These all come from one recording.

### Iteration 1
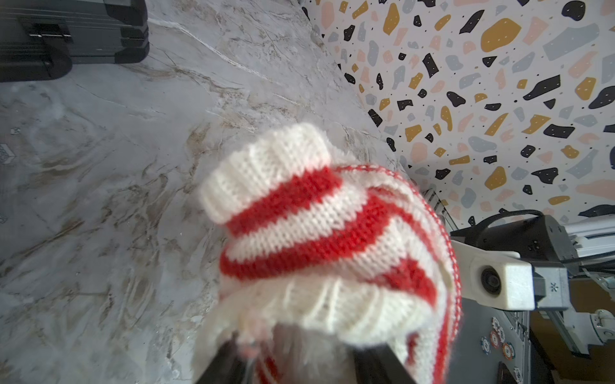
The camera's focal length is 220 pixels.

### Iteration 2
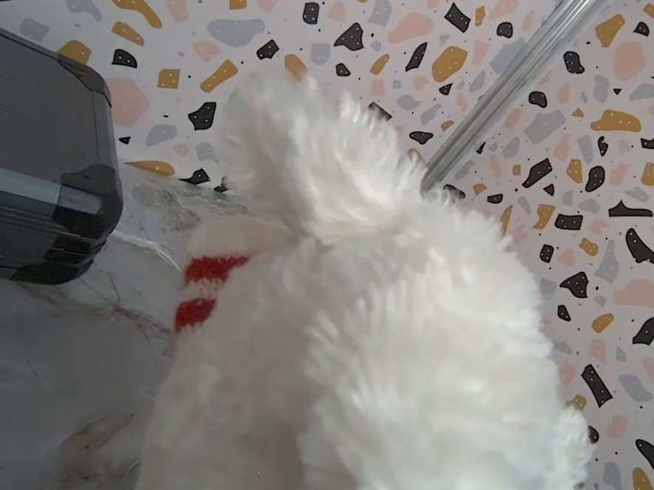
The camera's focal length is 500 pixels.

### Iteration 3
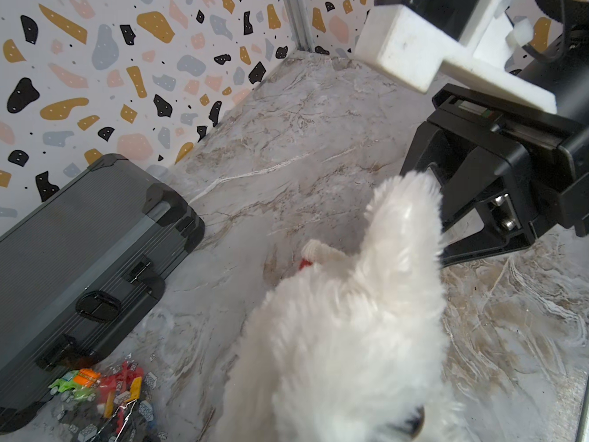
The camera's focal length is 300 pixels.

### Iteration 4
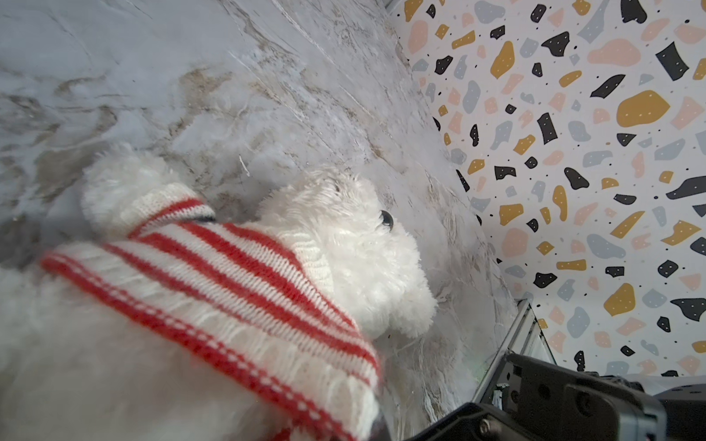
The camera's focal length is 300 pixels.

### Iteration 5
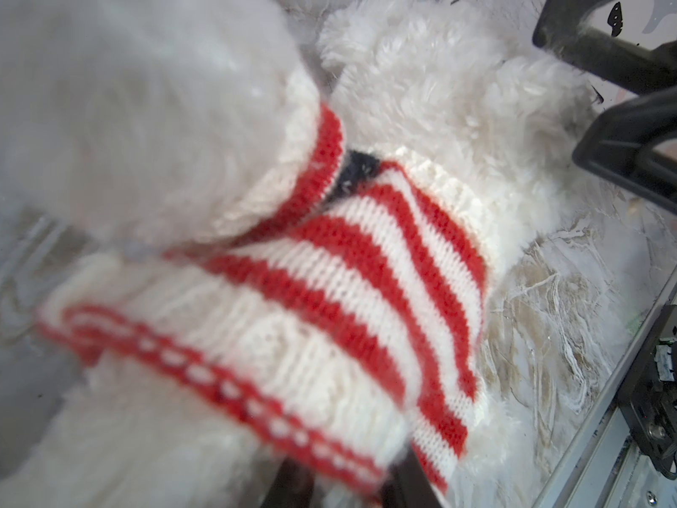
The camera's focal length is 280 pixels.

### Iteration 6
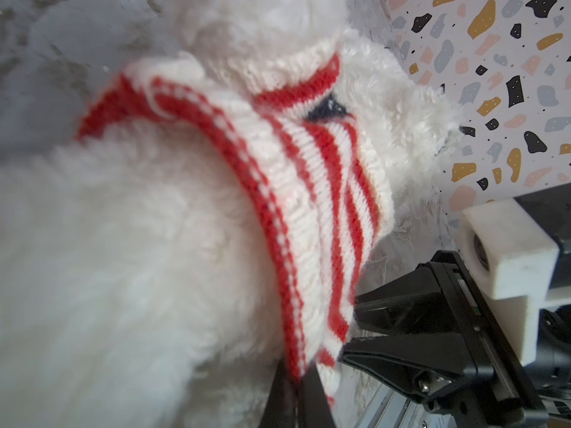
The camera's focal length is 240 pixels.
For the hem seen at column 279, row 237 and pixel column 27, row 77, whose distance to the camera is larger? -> pixel column 27, row 77
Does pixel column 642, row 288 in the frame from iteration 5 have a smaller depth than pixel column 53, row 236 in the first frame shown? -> no
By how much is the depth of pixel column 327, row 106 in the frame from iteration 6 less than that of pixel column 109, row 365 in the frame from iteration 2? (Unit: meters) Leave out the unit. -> 0.378
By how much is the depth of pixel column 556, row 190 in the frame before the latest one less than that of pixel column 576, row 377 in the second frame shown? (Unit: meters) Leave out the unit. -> 0.587
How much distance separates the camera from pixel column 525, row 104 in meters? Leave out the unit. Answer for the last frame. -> 0.489
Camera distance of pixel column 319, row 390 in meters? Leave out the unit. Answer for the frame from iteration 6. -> 0.067
